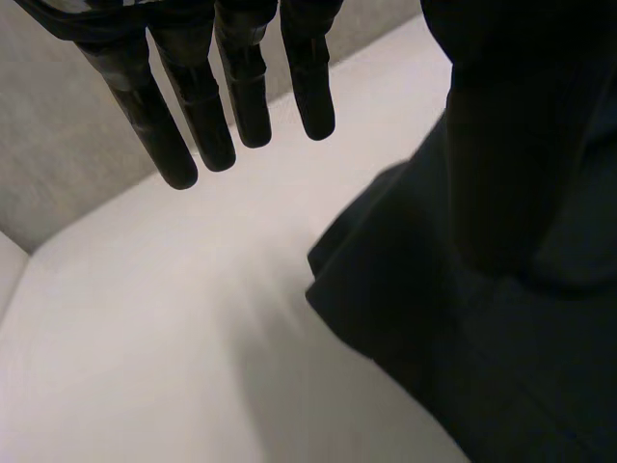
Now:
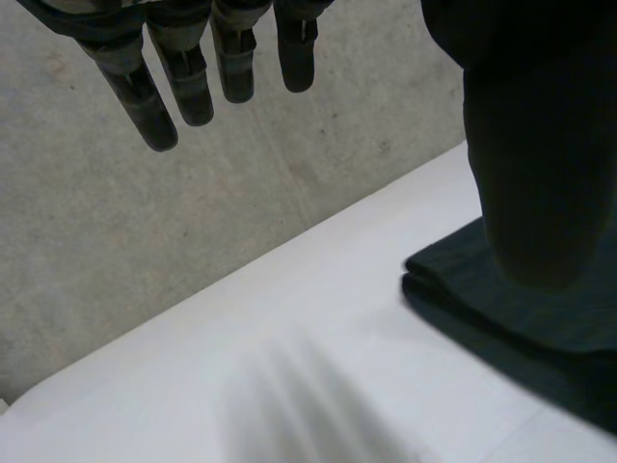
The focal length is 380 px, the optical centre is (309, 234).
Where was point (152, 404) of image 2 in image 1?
[175, 244]
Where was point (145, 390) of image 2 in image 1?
[164, 233]
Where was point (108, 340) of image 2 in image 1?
[114, 194]
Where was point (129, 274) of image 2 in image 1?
[126, 126]
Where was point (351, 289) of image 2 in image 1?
[365, 135]
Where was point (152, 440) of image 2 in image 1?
[183, 271]
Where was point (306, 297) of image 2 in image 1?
[317, 144]
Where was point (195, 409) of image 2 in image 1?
[219, 245]
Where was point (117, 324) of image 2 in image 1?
[120, 179]
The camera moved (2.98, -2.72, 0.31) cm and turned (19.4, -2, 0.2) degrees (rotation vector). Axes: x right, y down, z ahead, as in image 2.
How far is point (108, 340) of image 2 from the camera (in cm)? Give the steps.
In image 1: (114, 194)
Lens distortion: small
Corrected for the turn = (114, 194) rotated by (-19.4, 2, -0.2) degrees = (127, 325)
Shift in x = 127 - 108 = 19 px
Pixels from centre = 127 - 309 = -182 px
Depth = (focal length × move right - pixels from centre × move ahead) / shift = (380 × 2.98 - (-182) × 0.31) / 19 = (1132.4 - (-56.42)) / 19 = 1188.82 / 19 = 62.6 cm
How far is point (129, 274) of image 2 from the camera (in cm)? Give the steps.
In image 1: (126, 126)
Lens distortion: small
Corrected for the turn = (126, 126) rotated by (-19.4, 2, -0.2) degrees = (148, 259)
Shift in x = 148 - 129 = 19 px
Pixels from centre = 148 - 309 = -161 px
Depth = (focal length × move right - pixels from centre × move ahead) / shift = (380 × 2.98 - (-161) × 0.31) / 19 = (1132.4 - (-49.91)) / 19 = 1182.31 / 19 = 62.2 cm
